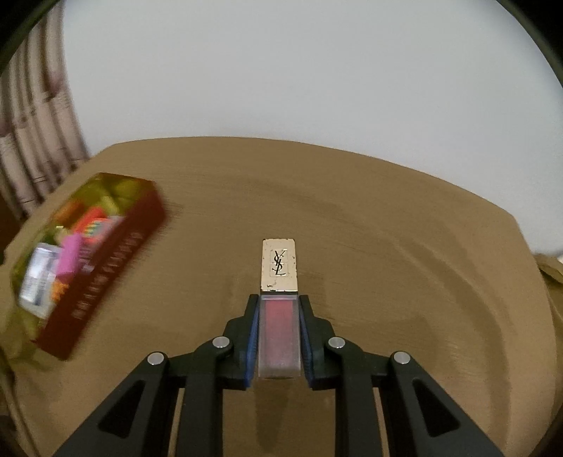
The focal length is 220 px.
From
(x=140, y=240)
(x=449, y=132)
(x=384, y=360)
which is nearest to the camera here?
(x=384, y=360)

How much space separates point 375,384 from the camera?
0.206ft

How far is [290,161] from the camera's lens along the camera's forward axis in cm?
37.5

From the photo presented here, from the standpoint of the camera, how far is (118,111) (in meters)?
0.47

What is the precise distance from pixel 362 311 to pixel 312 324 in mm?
120

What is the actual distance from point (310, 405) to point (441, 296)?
180 mm

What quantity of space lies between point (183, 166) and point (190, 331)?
32.3 centimetres

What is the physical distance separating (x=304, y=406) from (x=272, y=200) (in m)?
0.25

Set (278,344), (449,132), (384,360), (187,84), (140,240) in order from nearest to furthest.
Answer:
1. (384,360)
2. (278,344)
3. (140,240)
4. (449,132)
5. (187,84)

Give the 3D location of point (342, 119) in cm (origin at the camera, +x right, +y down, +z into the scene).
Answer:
(11.6, -22.4, 36.4)

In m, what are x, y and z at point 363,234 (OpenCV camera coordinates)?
(0.101, -0.001, 0.259)

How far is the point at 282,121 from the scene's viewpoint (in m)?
0.41

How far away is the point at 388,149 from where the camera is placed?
1.215ft

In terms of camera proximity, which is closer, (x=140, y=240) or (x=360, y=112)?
(x=140, y=240)

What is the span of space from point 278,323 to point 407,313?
0.509 feet

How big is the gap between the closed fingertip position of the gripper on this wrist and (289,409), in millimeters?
101

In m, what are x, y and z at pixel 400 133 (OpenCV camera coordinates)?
(0.227, -0.196, 0.339)

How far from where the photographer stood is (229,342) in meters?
0.08

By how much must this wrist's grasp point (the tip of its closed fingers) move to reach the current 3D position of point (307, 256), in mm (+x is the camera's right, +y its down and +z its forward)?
(26, -13, 107)

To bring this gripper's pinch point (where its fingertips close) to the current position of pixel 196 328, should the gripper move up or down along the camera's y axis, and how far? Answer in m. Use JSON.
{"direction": "down", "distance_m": 0.049}

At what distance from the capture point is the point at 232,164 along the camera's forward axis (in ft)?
1.22

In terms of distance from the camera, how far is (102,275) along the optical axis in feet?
0.55

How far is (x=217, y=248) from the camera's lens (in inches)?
9.47

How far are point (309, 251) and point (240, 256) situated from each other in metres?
0.08

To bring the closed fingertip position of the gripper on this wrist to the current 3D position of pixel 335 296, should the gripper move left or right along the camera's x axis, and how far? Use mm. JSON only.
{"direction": "right", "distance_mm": 50}

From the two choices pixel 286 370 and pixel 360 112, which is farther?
pixel 360 112

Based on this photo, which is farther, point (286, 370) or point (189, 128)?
point (189, 128)
